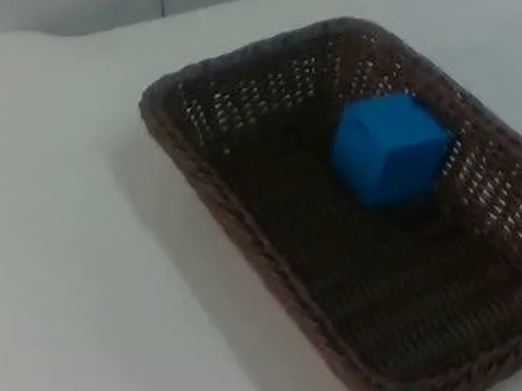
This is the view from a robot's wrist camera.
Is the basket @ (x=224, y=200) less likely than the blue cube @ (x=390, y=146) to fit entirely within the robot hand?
yes
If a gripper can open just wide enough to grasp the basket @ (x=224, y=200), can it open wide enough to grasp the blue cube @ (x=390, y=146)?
yes
